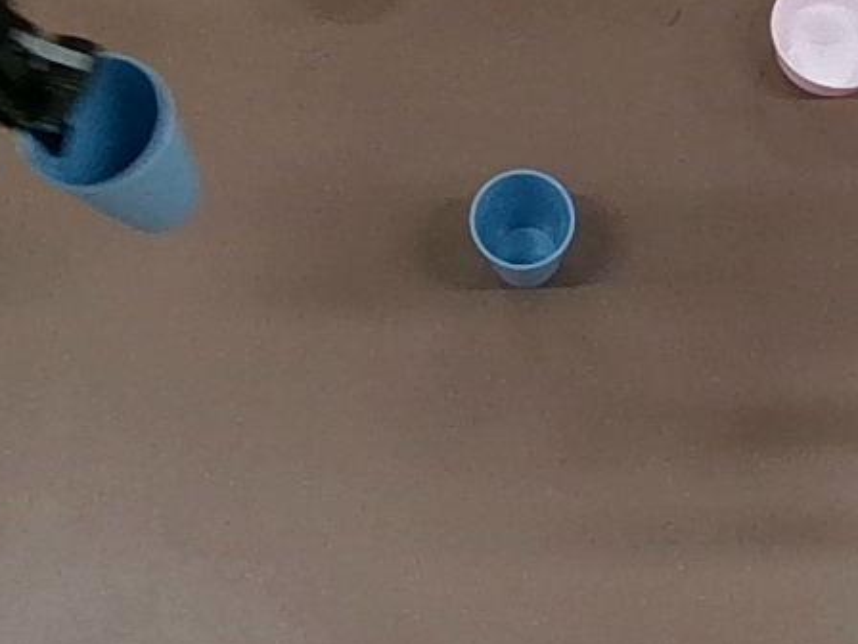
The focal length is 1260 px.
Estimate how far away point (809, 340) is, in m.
1.08
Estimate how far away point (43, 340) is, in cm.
110.4
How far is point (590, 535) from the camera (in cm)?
103.2
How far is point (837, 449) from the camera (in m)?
1.05
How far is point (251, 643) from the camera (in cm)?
101.3
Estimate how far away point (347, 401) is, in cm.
107.9
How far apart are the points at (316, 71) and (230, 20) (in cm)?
10.3
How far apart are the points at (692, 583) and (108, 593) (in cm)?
47.4
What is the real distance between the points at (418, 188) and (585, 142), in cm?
15.8
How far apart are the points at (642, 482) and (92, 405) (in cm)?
47.2
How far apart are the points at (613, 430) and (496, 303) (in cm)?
14.8
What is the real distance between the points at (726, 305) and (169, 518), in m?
0.50
